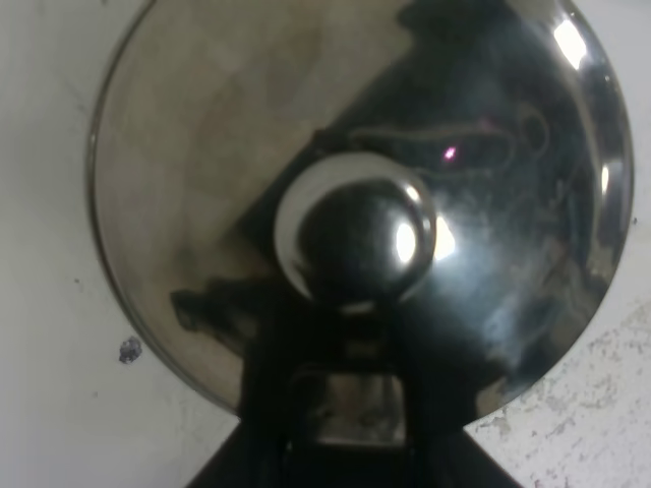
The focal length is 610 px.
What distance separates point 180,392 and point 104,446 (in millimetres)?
29

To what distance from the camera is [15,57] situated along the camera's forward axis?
0.187 m

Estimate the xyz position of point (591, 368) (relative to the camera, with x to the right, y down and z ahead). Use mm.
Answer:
(80, 37, 192)

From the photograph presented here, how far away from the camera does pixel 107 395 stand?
7.62 inches

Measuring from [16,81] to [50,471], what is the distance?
12.1cm

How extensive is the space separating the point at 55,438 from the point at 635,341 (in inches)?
7.17

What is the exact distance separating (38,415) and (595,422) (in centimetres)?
17.3

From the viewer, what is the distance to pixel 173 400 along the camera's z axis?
193 mm

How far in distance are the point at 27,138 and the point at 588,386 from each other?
18.7 cm

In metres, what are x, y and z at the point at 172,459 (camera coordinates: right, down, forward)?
(-0.050, 0.066, 0.195)

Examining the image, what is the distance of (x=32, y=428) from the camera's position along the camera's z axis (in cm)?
19.5

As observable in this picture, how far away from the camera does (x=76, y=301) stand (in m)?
0.192

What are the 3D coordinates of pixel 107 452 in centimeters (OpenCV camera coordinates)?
(-7.0, 6.4, 19.5)

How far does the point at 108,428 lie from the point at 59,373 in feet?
0.075

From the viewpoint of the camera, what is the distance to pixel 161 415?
194 millimetres

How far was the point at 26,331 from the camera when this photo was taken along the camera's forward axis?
0.193 metres

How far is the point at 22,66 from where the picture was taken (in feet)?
0.613

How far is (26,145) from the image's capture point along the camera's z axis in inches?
7.42
